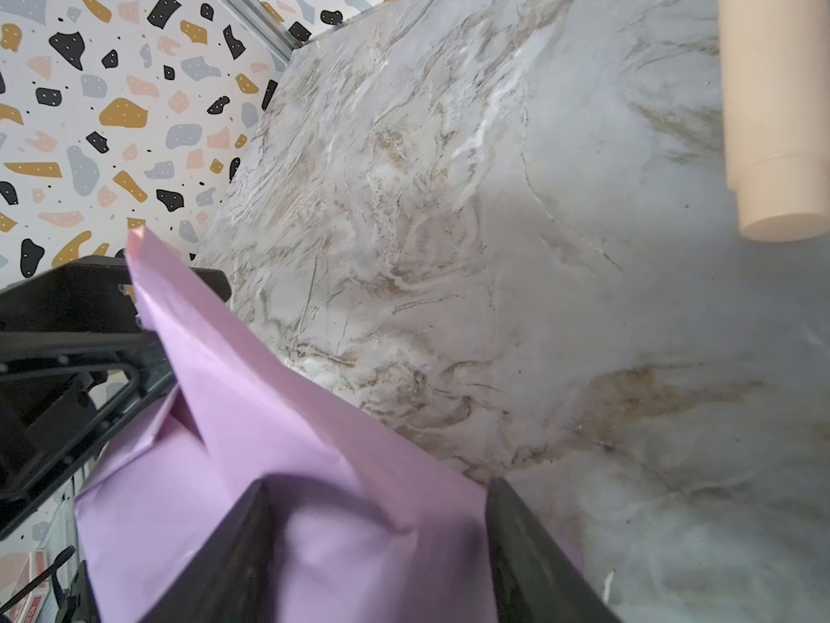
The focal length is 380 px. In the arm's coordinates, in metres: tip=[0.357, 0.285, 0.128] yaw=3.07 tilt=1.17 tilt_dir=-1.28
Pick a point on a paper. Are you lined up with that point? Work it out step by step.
Paper: at (382, 548)
Spot straight below the gripper: (375, 497)
Gap right in the picture ≈ 0.009 m
Gap up in the picture ≈ -0.010 m
Picture right, in the arm's axes = (cos(yaw), sin(yaw)) = (cos(3.07), sin(3.07)) = (-0.997, 0.072)
Picture up, in the arm's axes = (-sin(yaw), cos(yaw)) = (-0.072, -0.997)
Move = gap right × picture right + gap up × picture up = 0.009 × (-0.997, 0.072) + (-0.010) × (-0.072, -0.997) = (-0.008, 0.011) m
Target = tip + move = (0.357, 0.285) + (-0.008, 0.011) = (0.349, 0.296) m
Distance to move = √((-0.008)² + 0.011²) = 0.014 m
Lined up (within 0.02 m)? 0.014 < 0.02, so yes
